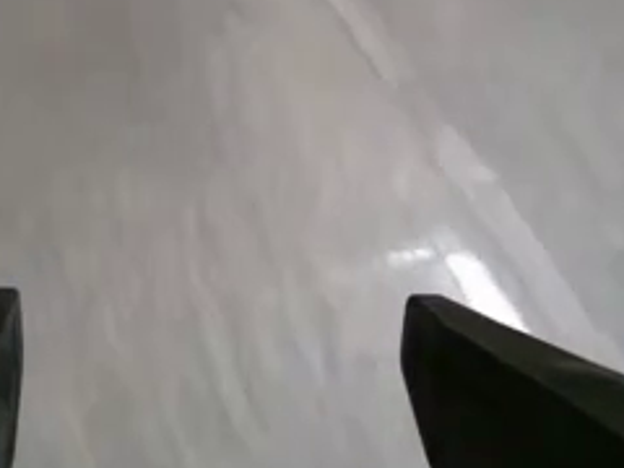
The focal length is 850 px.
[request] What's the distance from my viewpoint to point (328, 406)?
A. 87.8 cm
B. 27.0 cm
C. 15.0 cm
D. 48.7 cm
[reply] B
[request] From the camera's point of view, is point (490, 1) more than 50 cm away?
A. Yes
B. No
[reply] B
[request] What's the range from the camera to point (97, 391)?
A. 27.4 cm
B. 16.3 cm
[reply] A
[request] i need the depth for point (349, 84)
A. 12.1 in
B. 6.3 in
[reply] A
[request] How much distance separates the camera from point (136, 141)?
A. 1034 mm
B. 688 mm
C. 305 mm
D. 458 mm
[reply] C
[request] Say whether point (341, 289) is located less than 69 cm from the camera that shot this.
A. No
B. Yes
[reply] B
